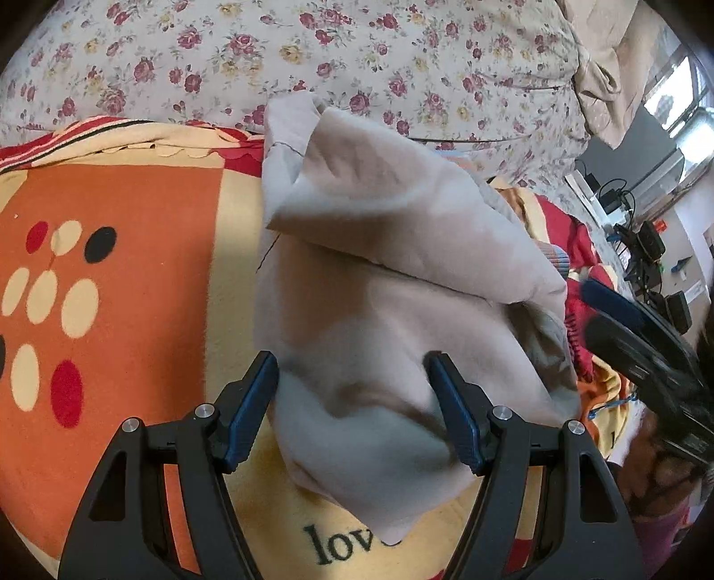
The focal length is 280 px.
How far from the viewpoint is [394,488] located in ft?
0.26

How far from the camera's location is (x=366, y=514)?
0.254 feet

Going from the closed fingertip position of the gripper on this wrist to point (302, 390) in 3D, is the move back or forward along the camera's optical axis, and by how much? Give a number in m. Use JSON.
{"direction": "back", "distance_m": 0.030}

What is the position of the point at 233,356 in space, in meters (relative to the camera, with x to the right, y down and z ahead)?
(-0.066, 0.035, 0.137)

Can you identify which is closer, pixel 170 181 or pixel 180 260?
pixel 180 260

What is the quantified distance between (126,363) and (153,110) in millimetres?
267

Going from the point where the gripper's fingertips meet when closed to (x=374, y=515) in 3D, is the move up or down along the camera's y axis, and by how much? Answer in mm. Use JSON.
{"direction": "down", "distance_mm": 48}

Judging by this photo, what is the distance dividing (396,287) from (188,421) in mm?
85

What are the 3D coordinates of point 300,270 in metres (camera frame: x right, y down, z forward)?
(-0.021, -0.009, 0.107)

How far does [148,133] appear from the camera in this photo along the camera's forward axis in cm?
19.4

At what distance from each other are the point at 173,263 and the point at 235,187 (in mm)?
95

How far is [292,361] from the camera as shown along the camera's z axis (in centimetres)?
10.5

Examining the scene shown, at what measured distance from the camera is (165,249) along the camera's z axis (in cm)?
15.1

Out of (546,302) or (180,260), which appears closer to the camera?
(546,302)

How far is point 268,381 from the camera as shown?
9.7 centimetres

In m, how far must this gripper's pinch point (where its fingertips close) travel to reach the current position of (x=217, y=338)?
0.08

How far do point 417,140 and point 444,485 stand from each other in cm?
38.0

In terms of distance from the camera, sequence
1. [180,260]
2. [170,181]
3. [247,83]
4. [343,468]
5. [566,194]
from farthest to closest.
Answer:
[566,194]
[247,83]
[170,181]
[180,260]
[343,468]

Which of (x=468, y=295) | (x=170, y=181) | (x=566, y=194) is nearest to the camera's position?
(x=468, y=295)

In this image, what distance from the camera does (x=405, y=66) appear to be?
26.6 cm

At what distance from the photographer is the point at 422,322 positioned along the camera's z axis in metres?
0.10

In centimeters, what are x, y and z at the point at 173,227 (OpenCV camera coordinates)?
(-12.9, -4.6, 16.3)

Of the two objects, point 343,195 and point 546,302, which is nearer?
point 343,195

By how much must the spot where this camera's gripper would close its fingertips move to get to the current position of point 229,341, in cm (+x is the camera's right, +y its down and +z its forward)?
(-6.9, -0.7, 1.0)

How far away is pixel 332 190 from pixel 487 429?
90 millimetres

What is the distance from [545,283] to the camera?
0.377ft

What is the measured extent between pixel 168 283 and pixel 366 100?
0.29m
